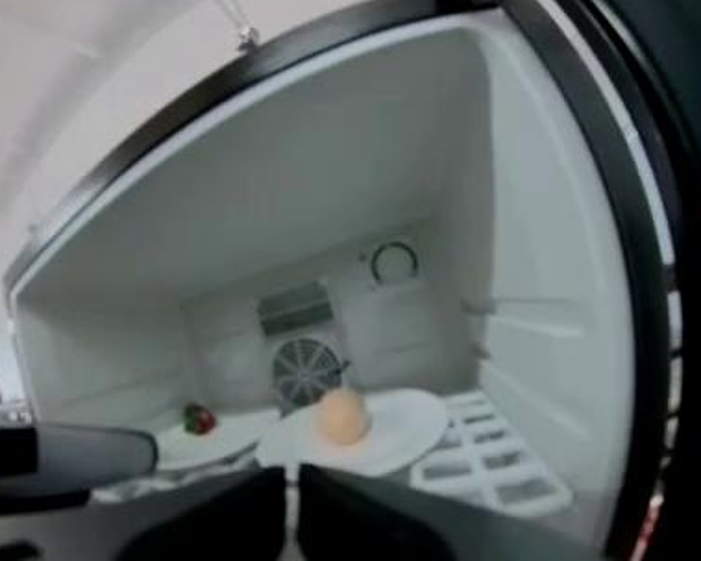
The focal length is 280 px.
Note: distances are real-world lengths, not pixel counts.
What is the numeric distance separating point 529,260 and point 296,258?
231 millimetres

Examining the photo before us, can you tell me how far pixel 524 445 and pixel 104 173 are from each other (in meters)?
0.28

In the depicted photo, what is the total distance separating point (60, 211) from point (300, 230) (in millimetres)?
179

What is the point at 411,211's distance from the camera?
259 mm

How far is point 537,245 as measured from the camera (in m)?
0.11

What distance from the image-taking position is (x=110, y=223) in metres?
0.12

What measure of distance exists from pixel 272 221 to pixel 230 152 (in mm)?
85

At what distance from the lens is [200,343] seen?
1.060 ft

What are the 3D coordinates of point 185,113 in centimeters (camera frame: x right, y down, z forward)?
(-6.7, -7.6, 10.3)

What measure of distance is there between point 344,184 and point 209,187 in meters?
0.08

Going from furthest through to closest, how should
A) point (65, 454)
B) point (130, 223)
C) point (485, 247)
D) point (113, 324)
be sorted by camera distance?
point (113, 324)
point (485, 247)
point (130, 223)
point (65, 454)

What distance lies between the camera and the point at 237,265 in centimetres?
27.4

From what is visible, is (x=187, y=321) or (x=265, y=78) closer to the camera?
(x=265, y=78)

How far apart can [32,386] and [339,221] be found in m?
0.30

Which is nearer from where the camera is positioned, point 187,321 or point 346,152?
point 346,152

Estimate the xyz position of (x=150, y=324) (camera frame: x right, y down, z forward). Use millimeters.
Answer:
(-239, 47, 278)

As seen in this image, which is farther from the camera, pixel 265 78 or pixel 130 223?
pixel 130 223

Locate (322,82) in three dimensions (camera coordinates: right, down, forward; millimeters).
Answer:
(-8, -77, 100)

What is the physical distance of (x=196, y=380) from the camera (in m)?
0.32

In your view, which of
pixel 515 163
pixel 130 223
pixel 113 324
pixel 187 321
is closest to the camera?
pixel 515 163

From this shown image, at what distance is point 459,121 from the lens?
0.441 ft

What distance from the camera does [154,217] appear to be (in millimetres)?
140

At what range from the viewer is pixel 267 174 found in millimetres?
145
